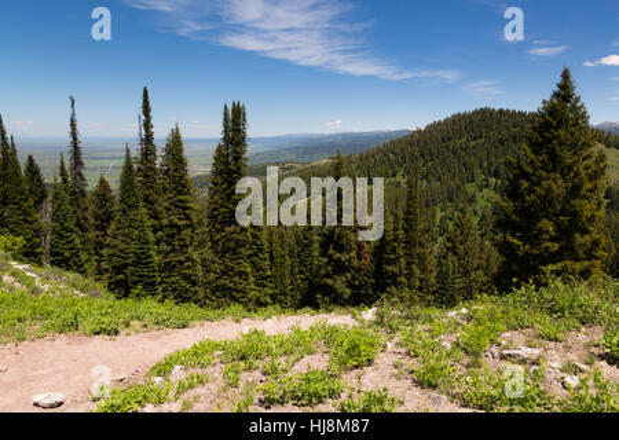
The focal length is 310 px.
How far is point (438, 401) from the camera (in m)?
5.926
